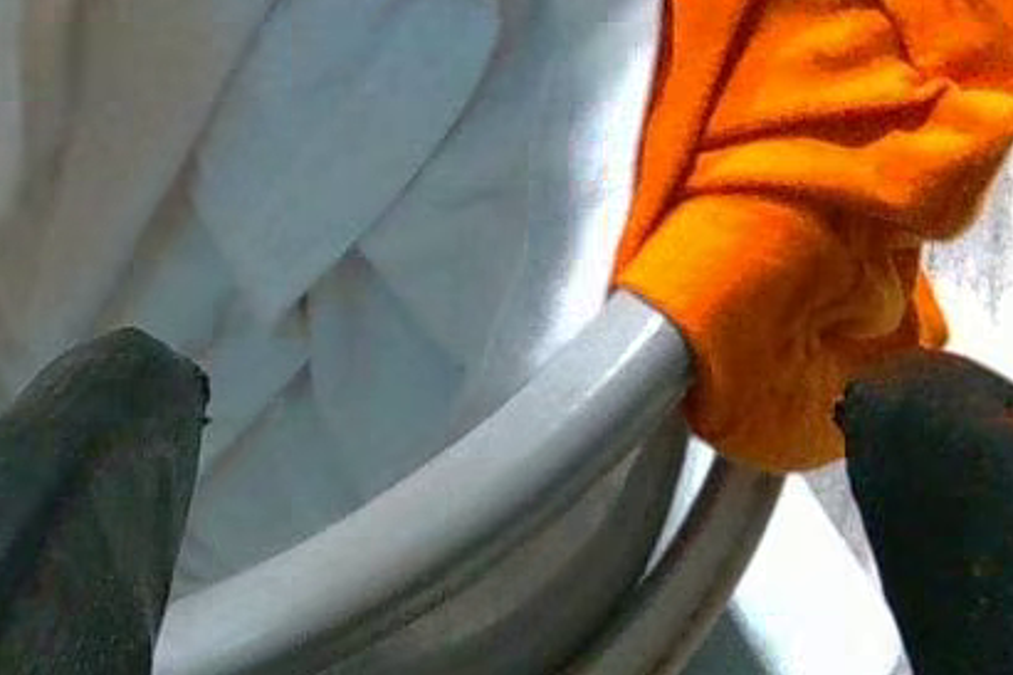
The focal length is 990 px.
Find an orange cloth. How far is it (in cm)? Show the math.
Location: (841, 95)
Edges: (650, 115), (1000, 162)
Span in the image = sqrt((1000 - 650)**2 + (162 - 115)**2) = 353 px
Physical span ~ 5.2 cm
Distance from the camera = focal length * physical span / span in the image = 990 * 5.2 / 353 = 14.6 cm
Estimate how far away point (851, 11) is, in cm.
15.2
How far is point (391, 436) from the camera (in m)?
0.185
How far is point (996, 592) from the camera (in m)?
0.075
